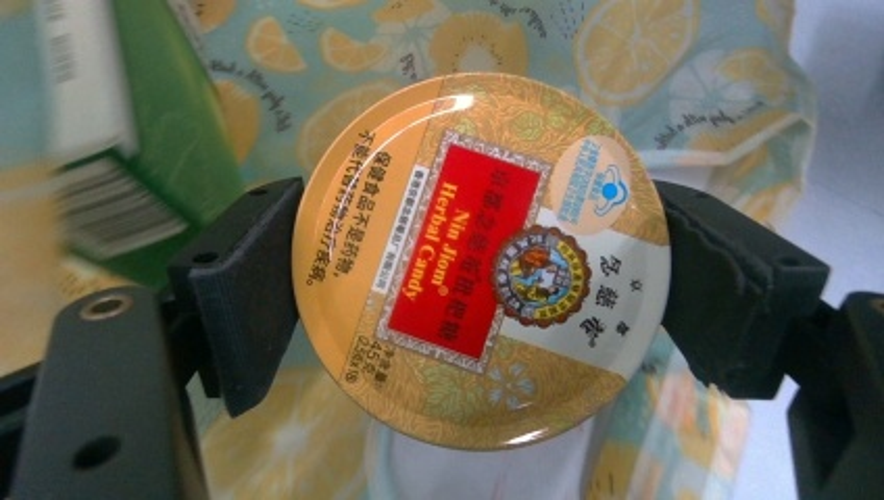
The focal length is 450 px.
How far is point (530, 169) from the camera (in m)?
0.077
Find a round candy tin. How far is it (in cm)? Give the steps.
Location: (480, 248)
Edge pixels: (292, 261), (668, 261)
Span in pixels = 668 - 292 = 376 px
Actual span ≈ 6.4 cm
Depth = focal length × actual span / span in pixels = 450 × 6.4 / 376 = 7.7 cm
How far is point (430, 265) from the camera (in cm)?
7.6
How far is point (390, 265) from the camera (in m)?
0.076
